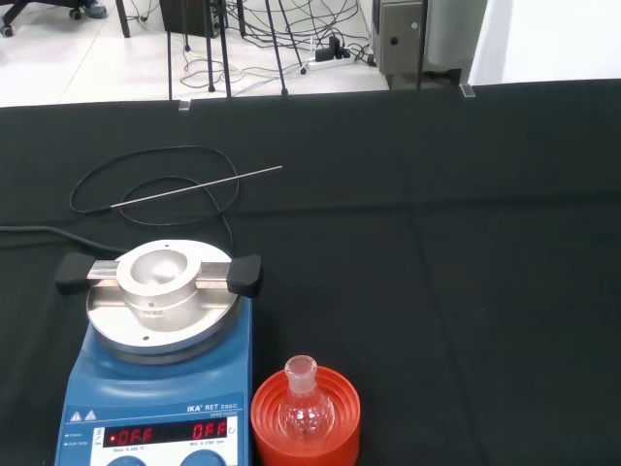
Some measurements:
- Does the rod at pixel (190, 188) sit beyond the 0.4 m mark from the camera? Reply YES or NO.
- YES
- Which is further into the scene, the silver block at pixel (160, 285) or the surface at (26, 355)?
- The surface at (26, 355)
